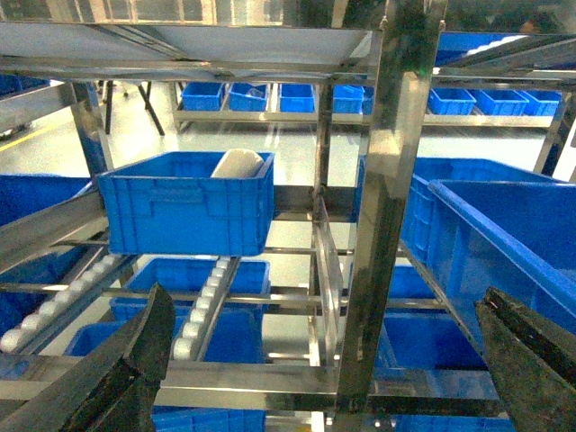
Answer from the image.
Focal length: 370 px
Question: Depth estimate for the small blue bin at [184, 202], please.
Answer: The depth is 69.0 centimetres.

